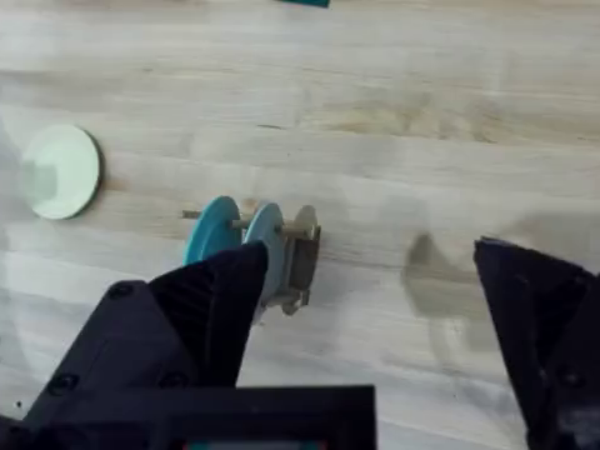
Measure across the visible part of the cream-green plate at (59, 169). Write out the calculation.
Physical size ≈ 11.7 cm
Edge pixels: (60, 124), (65, 217)
Size in pixels = √((65 − 60)² + (217 − 124)²) = 93 px
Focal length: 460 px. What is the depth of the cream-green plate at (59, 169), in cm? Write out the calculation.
Depth = focal length × physical size ÷ size in pixels = 460 × 11.7 ÷ 93 = 57.9 cm
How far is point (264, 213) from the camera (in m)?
0.39
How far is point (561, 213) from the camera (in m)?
0.42
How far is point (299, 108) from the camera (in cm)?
48.9
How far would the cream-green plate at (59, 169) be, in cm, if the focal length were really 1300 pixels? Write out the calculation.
Depth = focal length × physical size ÷ size in pixels = 1300 × 11.7 ÷ 93 = 163.5 cm
